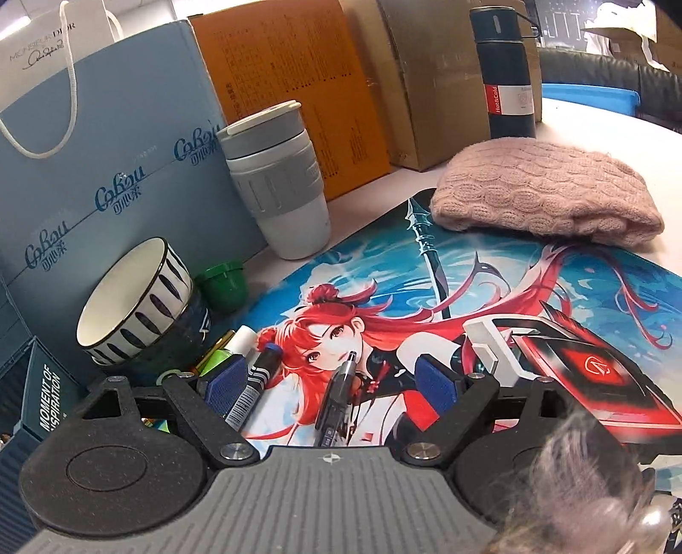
<question>If the green cap at pixel (224, 286) drifted to the left in the image, would it gain clearance from the pink knit hat?</question>
<answer>Yes.</answer>
<question>To push the dark flask aside, should the gripper travel along the left or right part of the frame?</question>
<answer>Right.</answer>
<question>Were this image turned on its side clockwise, would the grey cup be shown below or above the pink knit hat?</question>
<answer>Above.</answer>
<question>After spinning the image a half circle, would the dark flask lie left or right of centre?</question>
<answer>Left.</answer>
